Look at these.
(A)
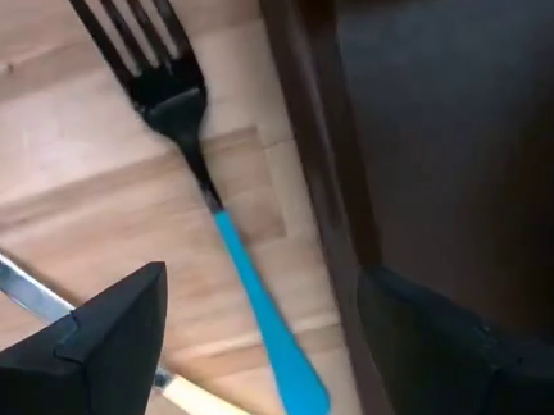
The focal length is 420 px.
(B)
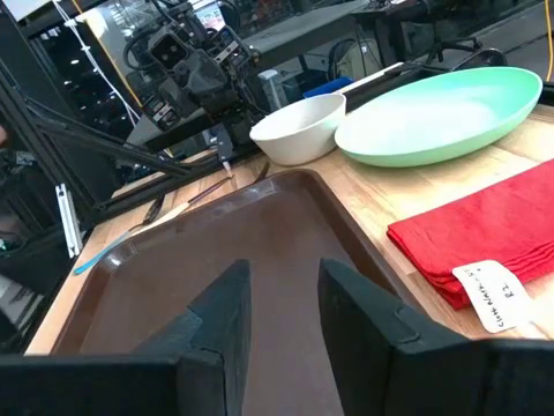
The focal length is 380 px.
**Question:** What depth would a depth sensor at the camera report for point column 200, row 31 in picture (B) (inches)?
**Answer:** 22.5 in

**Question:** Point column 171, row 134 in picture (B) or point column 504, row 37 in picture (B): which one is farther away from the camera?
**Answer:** point column 504, row 37 in picture (B)

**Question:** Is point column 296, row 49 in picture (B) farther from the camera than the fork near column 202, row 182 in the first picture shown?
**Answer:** yes

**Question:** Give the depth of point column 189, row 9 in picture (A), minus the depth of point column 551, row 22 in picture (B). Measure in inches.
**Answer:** -116.7 in

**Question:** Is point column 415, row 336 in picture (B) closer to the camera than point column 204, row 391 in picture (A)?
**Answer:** yes

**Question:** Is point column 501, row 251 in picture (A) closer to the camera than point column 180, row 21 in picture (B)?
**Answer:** yes

